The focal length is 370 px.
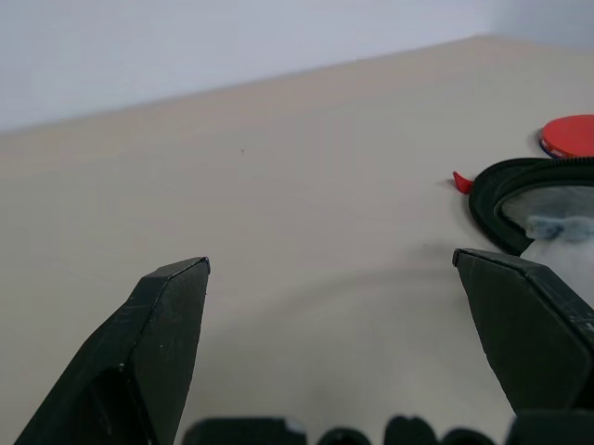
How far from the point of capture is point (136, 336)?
6.2 cm

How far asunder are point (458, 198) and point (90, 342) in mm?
294

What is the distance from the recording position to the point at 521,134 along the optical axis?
1.274 feet

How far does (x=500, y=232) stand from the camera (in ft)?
0.793

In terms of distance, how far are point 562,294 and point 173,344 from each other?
77mm

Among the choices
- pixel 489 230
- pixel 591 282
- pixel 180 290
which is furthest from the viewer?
pixel 489 230

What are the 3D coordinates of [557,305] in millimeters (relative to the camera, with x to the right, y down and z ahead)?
(47, 15, 66)

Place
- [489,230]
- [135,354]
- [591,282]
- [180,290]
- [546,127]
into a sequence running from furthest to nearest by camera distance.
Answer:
1. [546,127]
2. [489,230]
3. [591,282]
4. [180,290]
5. [135,354]

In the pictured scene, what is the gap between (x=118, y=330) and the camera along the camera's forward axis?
6.3cm

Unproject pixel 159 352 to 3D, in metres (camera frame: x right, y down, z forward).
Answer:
(-0.025, 0.024, 0.067)

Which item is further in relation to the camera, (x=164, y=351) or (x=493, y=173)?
(x=493, y=173)

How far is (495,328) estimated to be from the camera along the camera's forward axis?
0.084 metres

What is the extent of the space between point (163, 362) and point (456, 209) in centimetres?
26.8

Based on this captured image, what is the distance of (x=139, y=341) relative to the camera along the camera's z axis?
0.202 ft

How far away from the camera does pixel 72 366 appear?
58 mm

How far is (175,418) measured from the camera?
74 mm

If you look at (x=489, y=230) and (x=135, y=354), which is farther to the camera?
(x=489, y=230)

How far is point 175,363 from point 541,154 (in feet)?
1.311

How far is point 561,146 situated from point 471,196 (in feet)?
0.478

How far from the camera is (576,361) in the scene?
60 millimetres

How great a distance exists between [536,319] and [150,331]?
7.2cm

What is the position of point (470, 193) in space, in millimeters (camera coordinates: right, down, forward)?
(134, -24, 281)

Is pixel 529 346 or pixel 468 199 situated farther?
pixel 468 199
